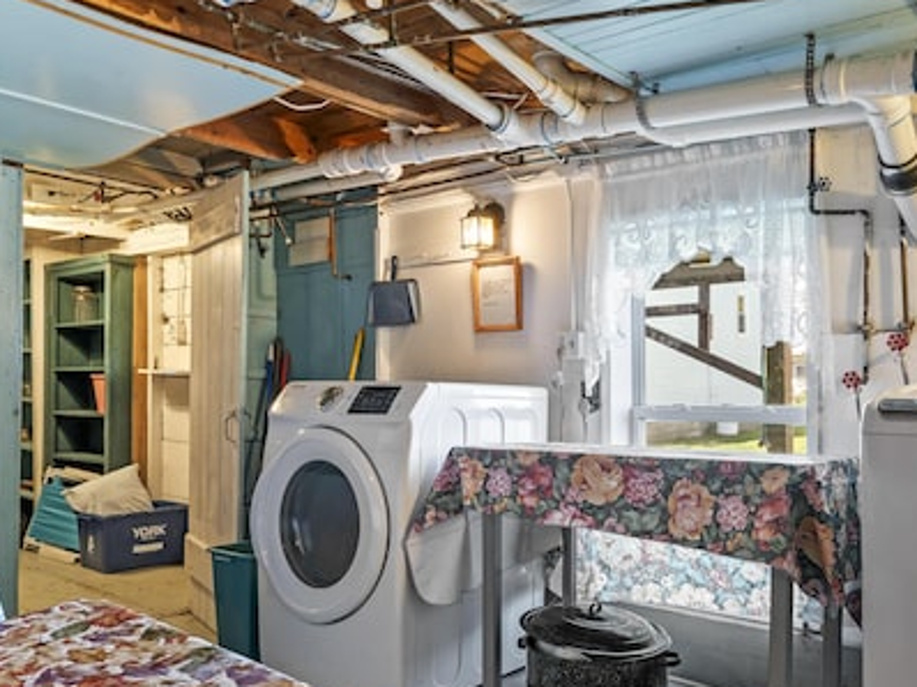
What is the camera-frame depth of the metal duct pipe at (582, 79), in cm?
268.4
